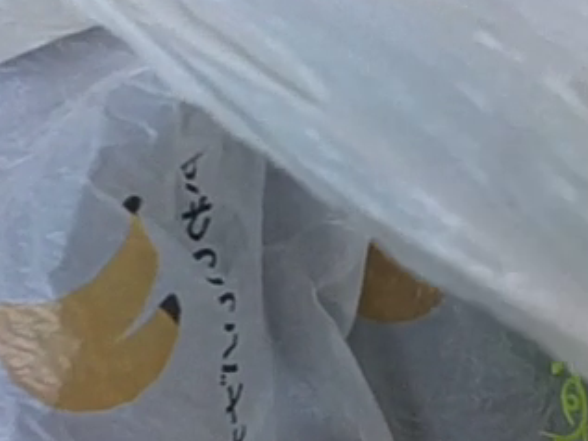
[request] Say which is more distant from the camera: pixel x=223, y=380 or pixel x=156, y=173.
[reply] Pixel x=223, y=380
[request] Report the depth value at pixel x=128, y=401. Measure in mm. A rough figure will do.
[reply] 120 millimetres
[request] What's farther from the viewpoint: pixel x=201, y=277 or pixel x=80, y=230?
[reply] Pixel x=201, y=277
